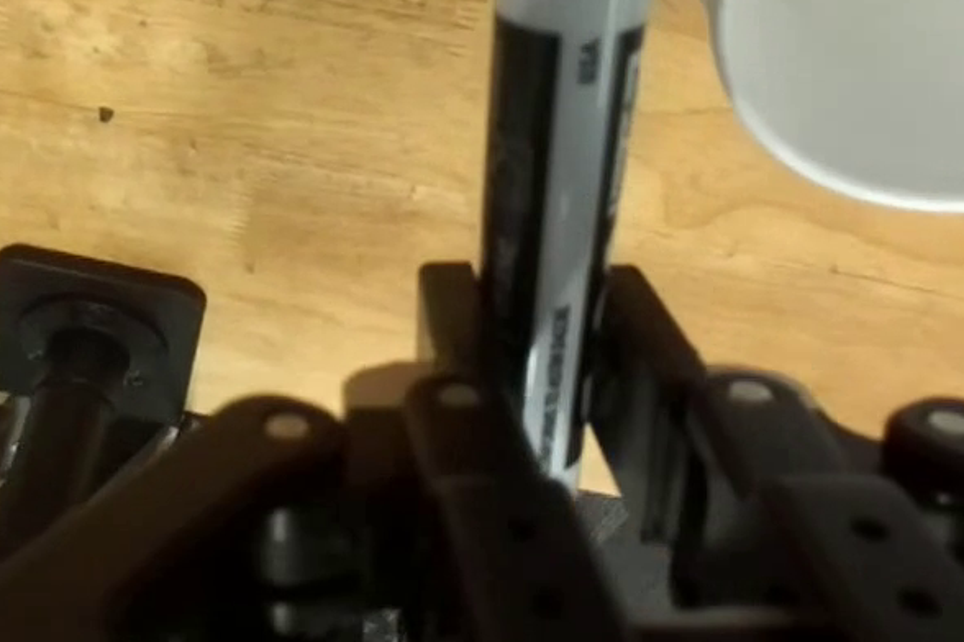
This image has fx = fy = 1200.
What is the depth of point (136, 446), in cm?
45.1
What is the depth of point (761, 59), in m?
0.179
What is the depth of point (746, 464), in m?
0.114
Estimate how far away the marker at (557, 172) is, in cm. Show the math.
Actual size ≈ 1.5 cm
Endpoints: (487, 165), (621, 180)
Size in the image = √((621 - 487)² + (180 - 165)²) = 135 px
Depth = focal length · actual size / size in the image = 1200 · 1.5 / 135 = 13.3 cm
